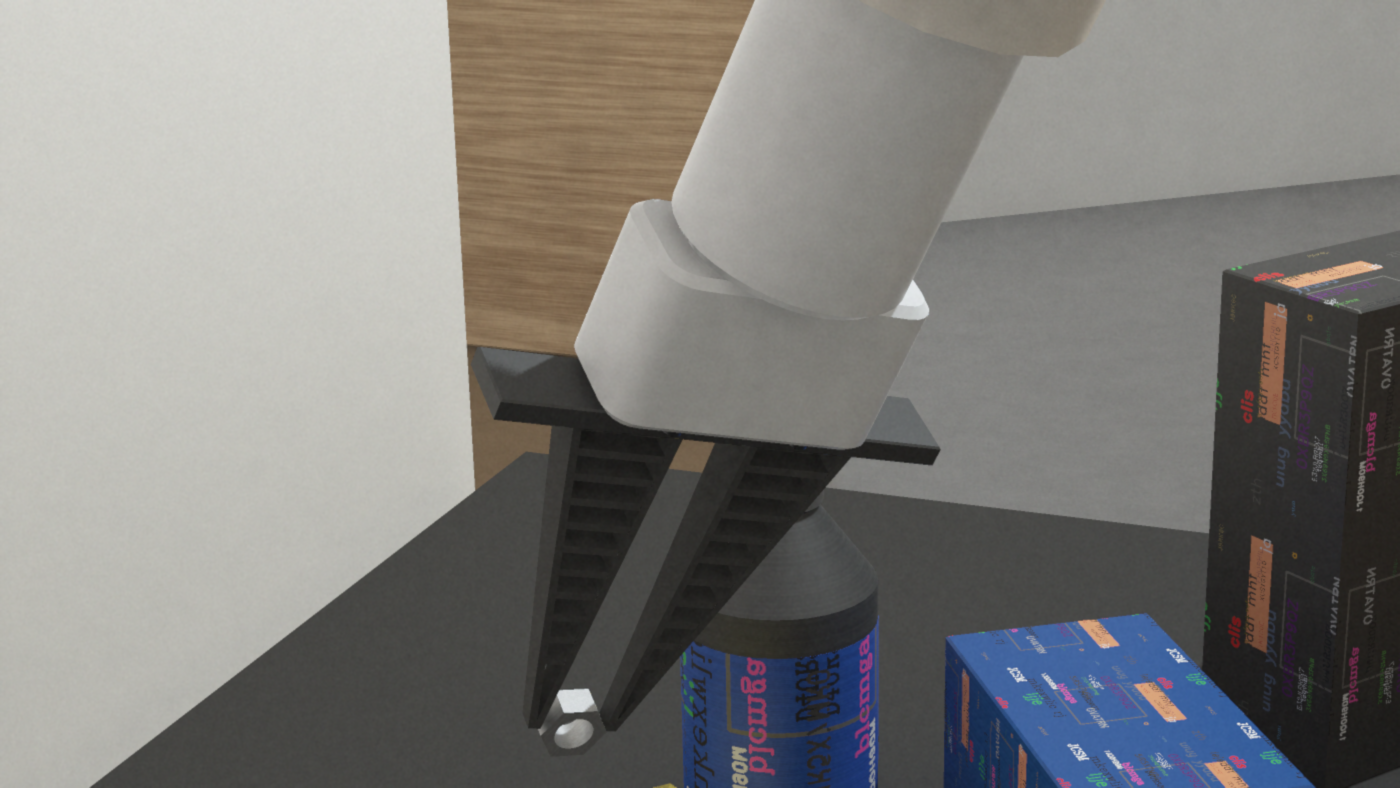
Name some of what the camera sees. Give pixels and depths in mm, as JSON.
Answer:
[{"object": "bottle", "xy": [788, 671], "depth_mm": 750}]

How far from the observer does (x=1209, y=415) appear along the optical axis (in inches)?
117.07

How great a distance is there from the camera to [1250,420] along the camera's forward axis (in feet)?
2.67

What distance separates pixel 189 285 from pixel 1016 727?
1.307ft

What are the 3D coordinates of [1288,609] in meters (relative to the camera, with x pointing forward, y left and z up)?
(0.817, -0.203, -0.075)

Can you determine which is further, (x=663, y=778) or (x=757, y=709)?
(x=663, y=778)

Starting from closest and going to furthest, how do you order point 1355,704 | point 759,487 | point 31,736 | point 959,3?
point 959,3 → point 759,487 → point 1355,704 → point 31,736

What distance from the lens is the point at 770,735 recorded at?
757mm

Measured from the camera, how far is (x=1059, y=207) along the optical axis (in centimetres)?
394.6

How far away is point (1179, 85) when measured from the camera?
394.3 cm

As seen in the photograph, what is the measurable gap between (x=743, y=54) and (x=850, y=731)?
0.32 m

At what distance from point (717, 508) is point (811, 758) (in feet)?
0.67

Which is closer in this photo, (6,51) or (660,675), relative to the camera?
(660,675)

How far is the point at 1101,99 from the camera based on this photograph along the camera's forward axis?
3907 mm

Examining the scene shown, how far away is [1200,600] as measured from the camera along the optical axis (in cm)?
97.8

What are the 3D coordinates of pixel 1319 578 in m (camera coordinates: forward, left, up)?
(0.801, -0.210, -0.063)

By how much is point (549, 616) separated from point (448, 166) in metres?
0.58

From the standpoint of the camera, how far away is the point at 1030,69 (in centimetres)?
385.2
